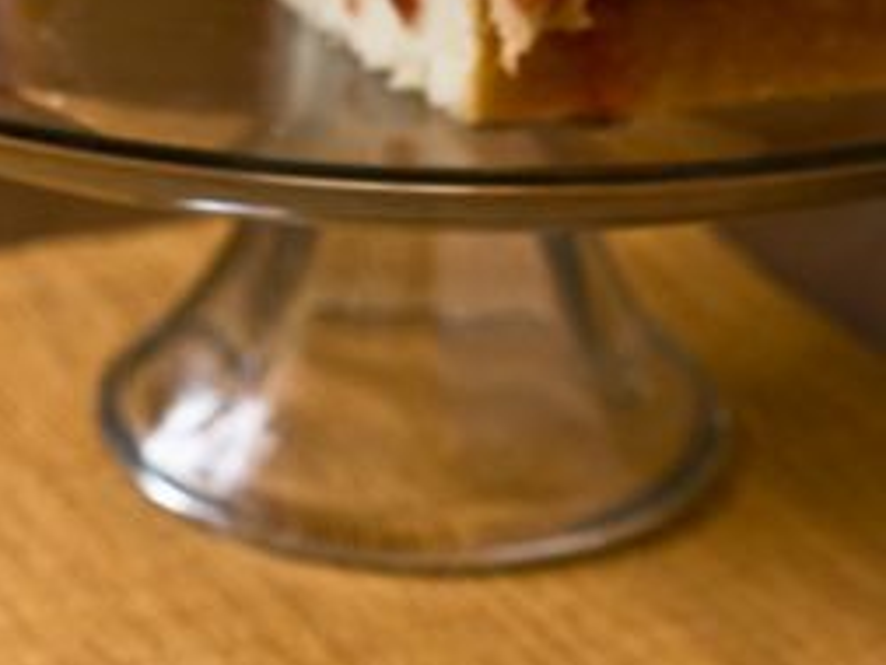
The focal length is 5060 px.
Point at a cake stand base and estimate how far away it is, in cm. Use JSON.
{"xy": [411, 397], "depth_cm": 100.8}
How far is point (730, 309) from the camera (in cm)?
109.7
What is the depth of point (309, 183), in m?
0.84
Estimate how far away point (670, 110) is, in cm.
94.6
